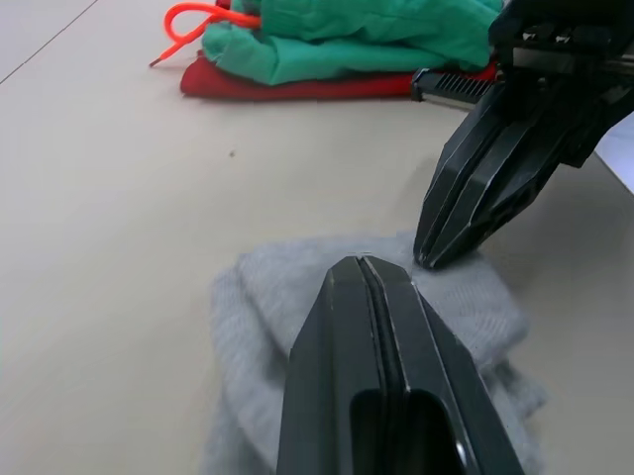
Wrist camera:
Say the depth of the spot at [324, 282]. Around 80 mm
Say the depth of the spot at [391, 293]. Around 73 mm
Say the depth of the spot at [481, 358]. Around 99 mm
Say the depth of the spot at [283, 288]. Around 109 mm
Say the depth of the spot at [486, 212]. Around 124 mm
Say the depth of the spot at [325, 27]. Around 248 mm
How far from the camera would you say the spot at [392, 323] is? Around 66 mm
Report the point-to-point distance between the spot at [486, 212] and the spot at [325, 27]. Around 184 mm
